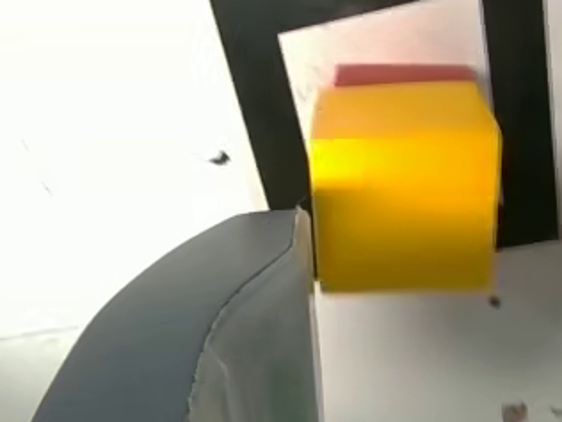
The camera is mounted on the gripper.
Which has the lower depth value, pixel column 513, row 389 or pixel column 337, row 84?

Pixel column 337, row 84, I think.

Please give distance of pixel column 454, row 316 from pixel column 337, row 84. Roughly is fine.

Approximately 4 inches.

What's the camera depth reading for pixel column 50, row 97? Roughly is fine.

9 inches, roughly.

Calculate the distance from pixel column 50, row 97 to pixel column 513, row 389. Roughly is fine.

Around 8 inches.

